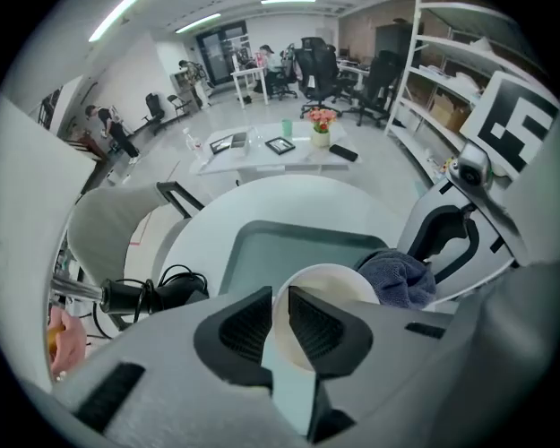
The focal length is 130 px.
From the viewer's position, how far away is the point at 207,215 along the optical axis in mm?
243

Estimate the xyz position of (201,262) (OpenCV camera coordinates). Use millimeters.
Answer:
(-129, 63, 200)

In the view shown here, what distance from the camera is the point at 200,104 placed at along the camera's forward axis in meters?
2.644

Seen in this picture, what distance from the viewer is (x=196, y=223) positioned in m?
0.237

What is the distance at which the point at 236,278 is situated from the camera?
0.611 ft

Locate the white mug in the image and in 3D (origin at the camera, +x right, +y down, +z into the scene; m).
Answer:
(346, 285), at (0.060, 0.056, 0.110)

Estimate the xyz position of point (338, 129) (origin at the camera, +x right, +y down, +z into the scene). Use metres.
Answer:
(0.387, -0.624, 0.746)

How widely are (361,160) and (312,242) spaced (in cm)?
65.2

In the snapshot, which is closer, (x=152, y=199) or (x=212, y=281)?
(x=212, y=281)

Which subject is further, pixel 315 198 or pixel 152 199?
pixel 152 199

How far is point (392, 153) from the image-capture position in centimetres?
127.0

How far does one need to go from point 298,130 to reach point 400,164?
1.327 meters

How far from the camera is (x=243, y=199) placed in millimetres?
251

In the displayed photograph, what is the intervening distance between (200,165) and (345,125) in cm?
197.6

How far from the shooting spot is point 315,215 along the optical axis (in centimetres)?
22.2

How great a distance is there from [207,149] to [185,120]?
3.274 metres

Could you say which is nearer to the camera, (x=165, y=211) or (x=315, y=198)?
(x=315, y=198)

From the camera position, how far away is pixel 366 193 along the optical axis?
9.19 inches
